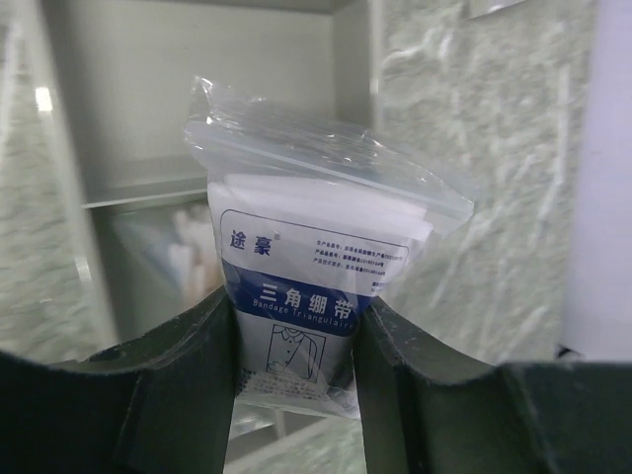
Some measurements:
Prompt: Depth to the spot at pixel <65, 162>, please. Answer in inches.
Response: ~6.4 in.

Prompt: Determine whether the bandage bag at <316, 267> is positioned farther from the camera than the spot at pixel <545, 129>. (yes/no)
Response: No.

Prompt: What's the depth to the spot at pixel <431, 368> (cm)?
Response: ~6.7 cm.

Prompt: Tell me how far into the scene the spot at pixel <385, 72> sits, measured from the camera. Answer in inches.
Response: ~9.1 in.

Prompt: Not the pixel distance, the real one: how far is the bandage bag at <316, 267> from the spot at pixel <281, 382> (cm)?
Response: ~4.5 cm.

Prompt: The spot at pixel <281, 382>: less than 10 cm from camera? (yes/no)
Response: No.

